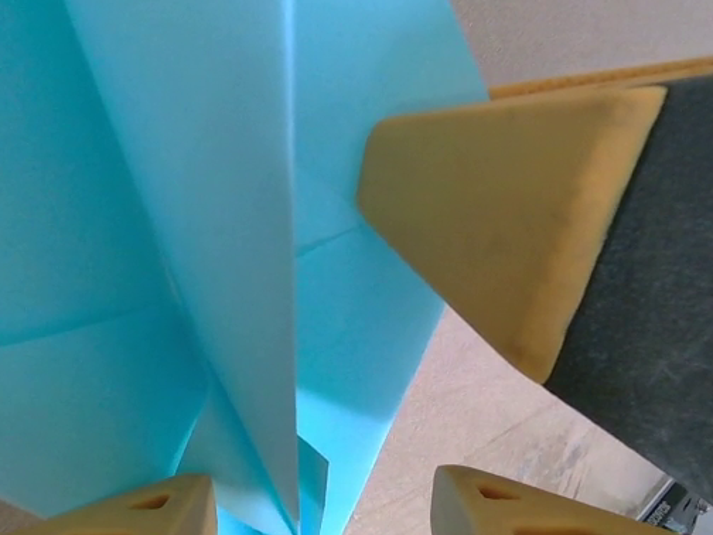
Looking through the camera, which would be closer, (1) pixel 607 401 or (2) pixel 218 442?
(1) pixel 607 401

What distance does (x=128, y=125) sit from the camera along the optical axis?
0.072 m

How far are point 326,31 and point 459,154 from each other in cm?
2.4

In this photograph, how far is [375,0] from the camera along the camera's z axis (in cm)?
7.5

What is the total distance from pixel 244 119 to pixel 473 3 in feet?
0.302

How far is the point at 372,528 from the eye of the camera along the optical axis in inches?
6.17

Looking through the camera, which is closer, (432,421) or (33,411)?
(33,411)

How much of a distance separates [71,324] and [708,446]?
0.087 meters

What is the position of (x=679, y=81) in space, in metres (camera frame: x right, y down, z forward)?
(0.032, -0.018, 0.058)

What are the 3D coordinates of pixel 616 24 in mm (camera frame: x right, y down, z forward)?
(83, -78, 187)

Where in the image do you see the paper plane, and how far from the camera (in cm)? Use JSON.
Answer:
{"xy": [150, 167], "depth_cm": 7.3}

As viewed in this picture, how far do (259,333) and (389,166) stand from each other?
0.030 metres

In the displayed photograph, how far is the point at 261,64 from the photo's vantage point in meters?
0.065

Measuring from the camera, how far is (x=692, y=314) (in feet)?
0.207

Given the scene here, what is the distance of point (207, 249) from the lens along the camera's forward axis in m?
0.074

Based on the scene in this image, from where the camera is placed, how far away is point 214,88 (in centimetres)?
6.5

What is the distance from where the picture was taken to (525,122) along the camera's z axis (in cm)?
6.6

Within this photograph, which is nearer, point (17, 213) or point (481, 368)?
point (17, 213)
